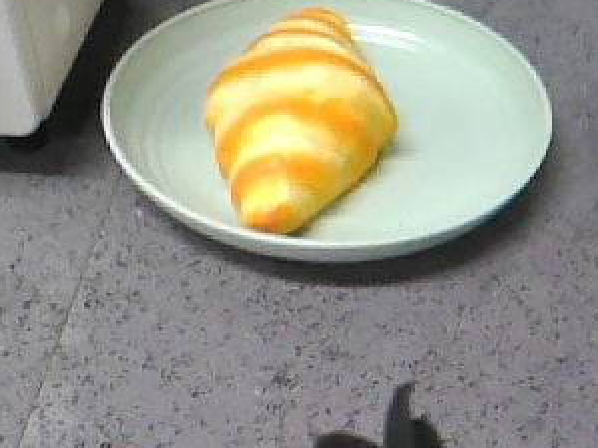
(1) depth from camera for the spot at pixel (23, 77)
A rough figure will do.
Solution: Approximately 16 in.
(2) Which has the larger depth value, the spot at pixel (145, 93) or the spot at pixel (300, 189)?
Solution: The spot at pixel (145, 93).
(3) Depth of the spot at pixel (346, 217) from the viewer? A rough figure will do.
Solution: Approximately 16 in.
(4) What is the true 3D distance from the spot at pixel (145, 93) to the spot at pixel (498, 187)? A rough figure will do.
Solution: Approximately 7 in.
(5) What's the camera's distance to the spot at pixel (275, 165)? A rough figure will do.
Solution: Approximately 15 in.
